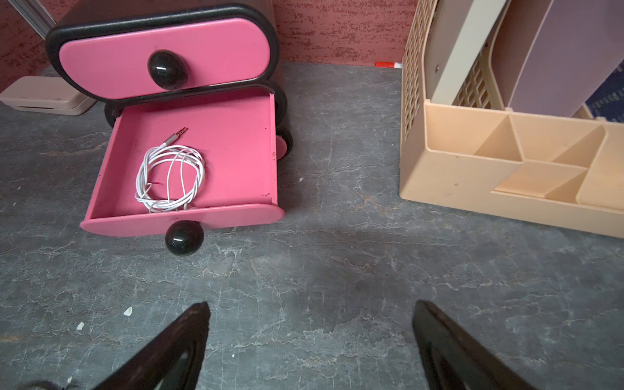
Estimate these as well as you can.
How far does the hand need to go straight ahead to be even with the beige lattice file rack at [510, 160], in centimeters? About 13 cm along the axis.
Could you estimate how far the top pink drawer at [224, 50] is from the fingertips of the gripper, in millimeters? My estimate: 212 mm.
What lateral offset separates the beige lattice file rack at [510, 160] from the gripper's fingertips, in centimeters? Roughly 18 cm right.
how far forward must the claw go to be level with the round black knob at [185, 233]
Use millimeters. Estimated 89 mm.
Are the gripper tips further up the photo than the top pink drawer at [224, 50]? No.
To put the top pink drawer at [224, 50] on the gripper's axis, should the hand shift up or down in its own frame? To aim directly at the top pink drawer at [224, 50], the end effector must shift, in its own frame, up.
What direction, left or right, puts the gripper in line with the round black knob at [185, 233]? Should be left.
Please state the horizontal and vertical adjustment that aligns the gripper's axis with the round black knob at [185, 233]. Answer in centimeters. Move the gripper 11 cm left and 3 cm down.
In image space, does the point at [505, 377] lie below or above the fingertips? In the photo, the point at [505, 377] is below the fingertips.
